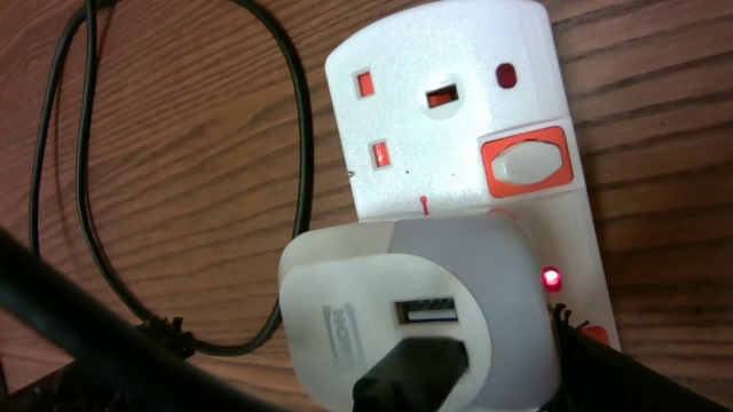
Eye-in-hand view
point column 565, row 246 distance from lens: 0.097 metres.
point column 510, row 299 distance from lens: 0.072 metres.
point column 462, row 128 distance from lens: 0.102 metres.
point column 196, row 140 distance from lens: 0.187 metres.
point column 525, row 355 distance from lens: 0.072 metres.
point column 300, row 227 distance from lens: 0.160 metres.
